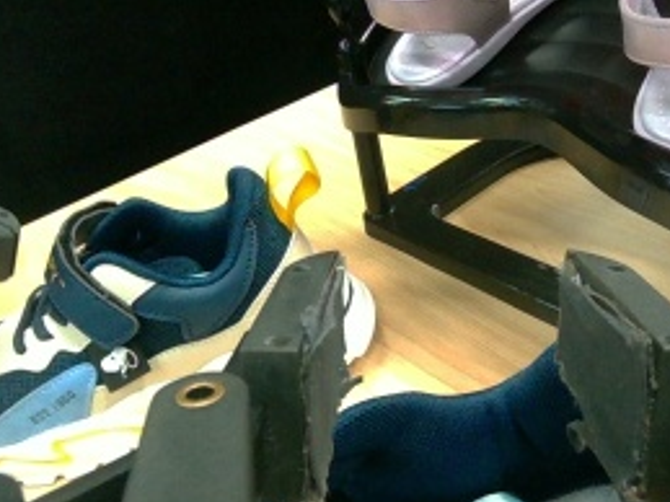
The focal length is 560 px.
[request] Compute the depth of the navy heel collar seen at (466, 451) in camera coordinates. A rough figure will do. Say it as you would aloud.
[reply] one hundred fifty-six millimetres
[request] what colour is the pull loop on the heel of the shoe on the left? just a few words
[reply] yellow
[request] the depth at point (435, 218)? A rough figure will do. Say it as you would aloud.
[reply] three hundred fifty-four millimetres
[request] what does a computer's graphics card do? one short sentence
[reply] it handles the work of rendering images and video for the display.
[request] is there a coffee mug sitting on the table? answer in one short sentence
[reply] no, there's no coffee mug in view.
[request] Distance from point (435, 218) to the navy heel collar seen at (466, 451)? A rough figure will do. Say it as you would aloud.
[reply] two hundred fourteen millimetres
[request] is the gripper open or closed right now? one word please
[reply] open
